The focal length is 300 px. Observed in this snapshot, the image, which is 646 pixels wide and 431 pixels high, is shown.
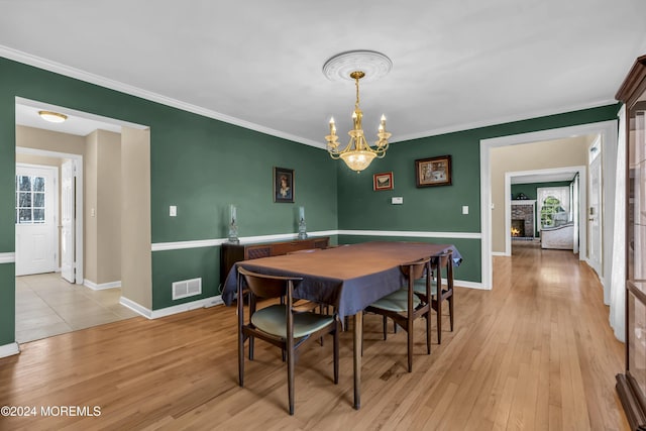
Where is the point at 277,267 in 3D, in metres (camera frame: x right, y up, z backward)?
(-0.32, -0.37, -2.08)

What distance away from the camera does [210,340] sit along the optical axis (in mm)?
2717

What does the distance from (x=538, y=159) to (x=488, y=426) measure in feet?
24.7

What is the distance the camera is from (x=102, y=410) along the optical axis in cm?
175

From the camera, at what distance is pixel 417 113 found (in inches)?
158

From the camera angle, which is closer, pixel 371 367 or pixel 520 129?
pixel 371 367

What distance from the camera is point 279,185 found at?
4844mm

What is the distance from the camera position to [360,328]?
71.3 inches

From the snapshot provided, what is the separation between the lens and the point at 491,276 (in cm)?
448

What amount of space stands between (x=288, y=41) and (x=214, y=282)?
9.64 feet

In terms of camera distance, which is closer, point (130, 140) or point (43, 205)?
point (130, 140)

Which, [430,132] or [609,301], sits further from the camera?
[430,132]

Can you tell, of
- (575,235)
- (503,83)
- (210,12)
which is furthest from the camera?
(575,235)

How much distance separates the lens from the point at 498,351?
246cm

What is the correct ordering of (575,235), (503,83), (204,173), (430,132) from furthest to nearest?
(575,235)
(430,132)
(204,173)
(503,83)

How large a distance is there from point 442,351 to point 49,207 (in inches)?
283

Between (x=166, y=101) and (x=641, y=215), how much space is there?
13.7 ft

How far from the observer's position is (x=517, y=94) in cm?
341

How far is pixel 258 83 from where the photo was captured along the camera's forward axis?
3.06m

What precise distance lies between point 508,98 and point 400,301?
2856 millimetres

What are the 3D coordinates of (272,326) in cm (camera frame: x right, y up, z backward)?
(-32, -69, -185)

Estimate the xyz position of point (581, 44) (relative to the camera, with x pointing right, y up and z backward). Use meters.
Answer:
(2.09, 1.38, -2.41)

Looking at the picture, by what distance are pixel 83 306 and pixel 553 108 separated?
21.3 feet
